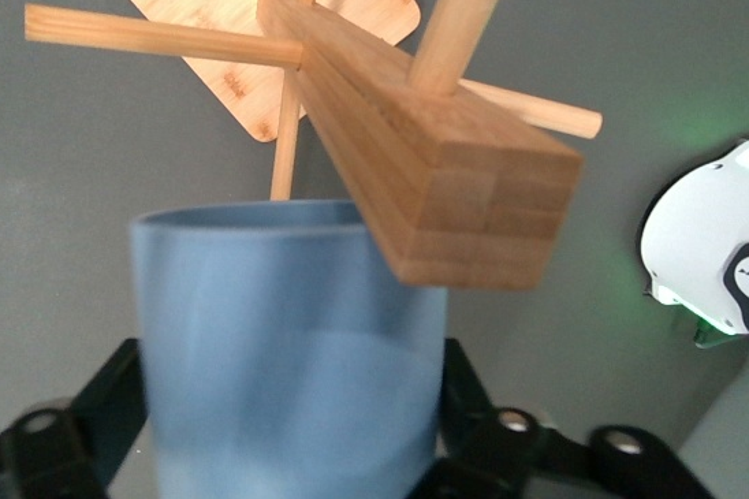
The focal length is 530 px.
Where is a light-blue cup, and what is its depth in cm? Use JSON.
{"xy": [291, 360], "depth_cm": 10.4}
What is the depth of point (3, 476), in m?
0.098
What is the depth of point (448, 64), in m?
0.104
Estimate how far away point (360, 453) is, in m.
0.111
